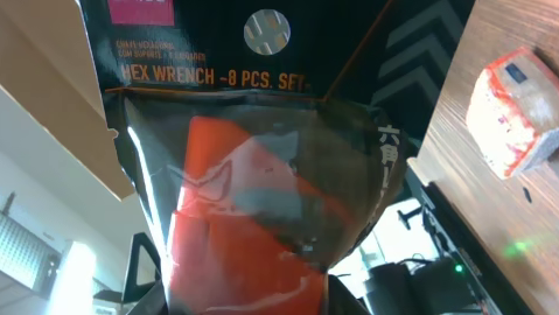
Q1. Does the camera see the surface at x=526, y=270 from a shorter distance than the surface at x=414, y=286?
A: Yes
B: No
A1. A: Yes

Q2. How much distance separates the camera from the surface at x=537, y=79?
A: 113mm
B: 211mm
A2. B: 211mm

Q3. How much further away from here is the surface at x=42, y=30 than the surface at x=554, y=298?
A: 849mm
B: 437mm
A3. B: 437mm

Q4. From where this photo was taken, how far away is the surface at x=416, y=9?
A: 332mm
B: 164mm
C: 81mm
D: 672mm
A4. C: 81mm

Q5. how far away is the surface at x=353, y=28 from the camera in this shot
A: 82mm
B: 38mm
A5. A: 82mm

Q6. Distance of the surface at x=353, y=28 relative to the surface at x=526, y=270?
A: 212mm
B: 748mm
C: 1404mm
D: 398mm
A6. D: 398mm

